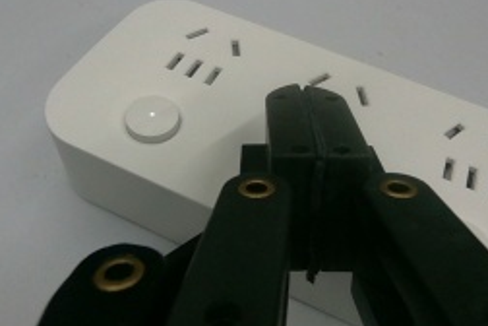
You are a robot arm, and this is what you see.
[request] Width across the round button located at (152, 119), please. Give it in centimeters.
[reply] 1.4
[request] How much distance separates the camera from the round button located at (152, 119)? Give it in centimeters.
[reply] 11.5
